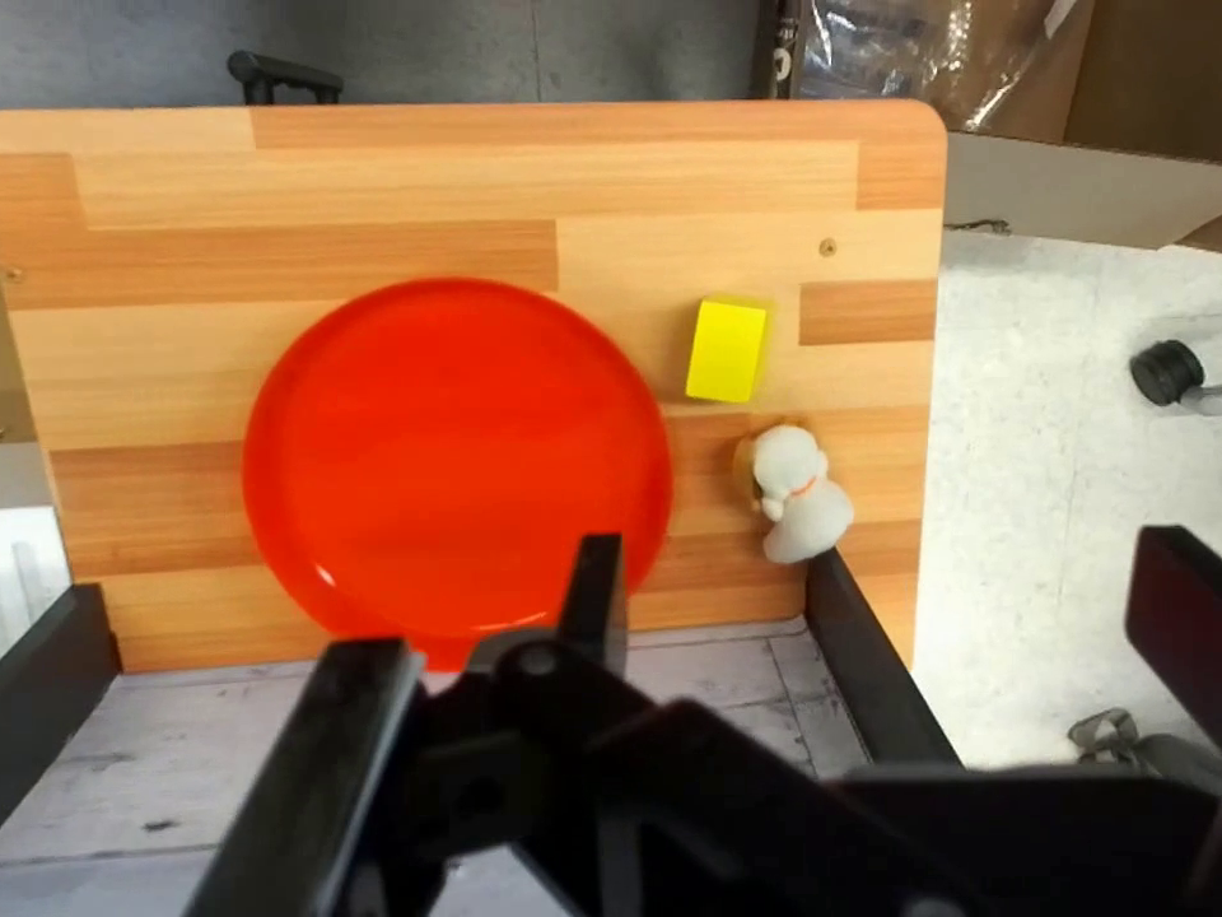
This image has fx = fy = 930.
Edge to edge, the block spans three centimetres.
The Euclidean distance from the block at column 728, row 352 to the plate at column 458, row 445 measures thirteen centimetres.
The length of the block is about five centimetres.
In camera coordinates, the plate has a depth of forty-two centimetres.
